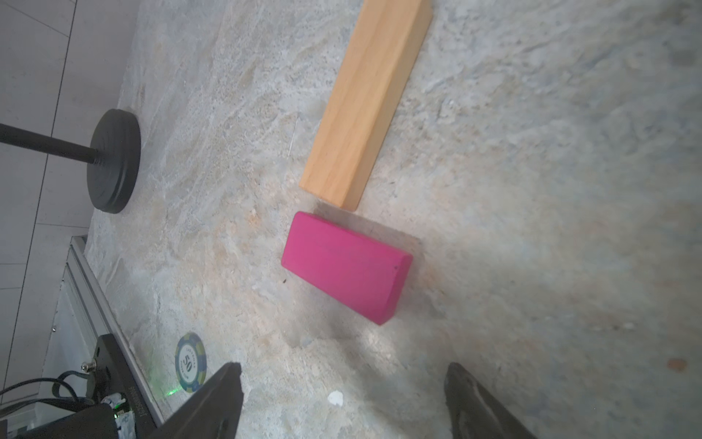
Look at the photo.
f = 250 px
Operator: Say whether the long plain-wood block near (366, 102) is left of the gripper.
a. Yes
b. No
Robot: b
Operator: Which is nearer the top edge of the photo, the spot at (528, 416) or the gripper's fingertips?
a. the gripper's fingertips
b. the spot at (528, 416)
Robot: a
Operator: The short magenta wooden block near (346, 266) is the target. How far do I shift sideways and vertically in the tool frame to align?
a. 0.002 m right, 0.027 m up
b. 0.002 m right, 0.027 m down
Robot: a
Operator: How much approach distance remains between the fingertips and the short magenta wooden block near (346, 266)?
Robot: 0.028 m
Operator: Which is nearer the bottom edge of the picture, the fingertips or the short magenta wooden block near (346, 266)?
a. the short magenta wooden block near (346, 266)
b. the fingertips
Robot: b
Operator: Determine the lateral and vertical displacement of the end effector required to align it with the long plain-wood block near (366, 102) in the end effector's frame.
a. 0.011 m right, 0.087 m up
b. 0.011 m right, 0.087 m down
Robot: a
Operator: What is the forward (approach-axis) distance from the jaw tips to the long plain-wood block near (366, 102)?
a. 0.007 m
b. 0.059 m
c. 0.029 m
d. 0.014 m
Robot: b
